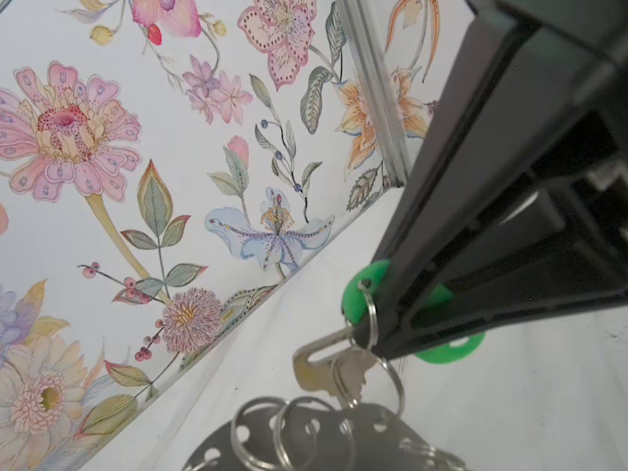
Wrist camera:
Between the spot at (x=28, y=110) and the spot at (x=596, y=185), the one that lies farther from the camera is the spot at (x=28, y=110).
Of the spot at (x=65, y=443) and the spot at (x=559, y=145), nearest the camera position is the spot at (x=559, y=145).
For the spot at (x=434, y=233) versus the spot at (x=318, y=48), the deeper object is the spot at (x=318, y=48).
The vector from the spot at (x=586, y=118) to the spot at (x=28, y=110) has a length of 552 millimeters.
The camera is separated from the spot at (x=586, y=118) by 79 millimeters.
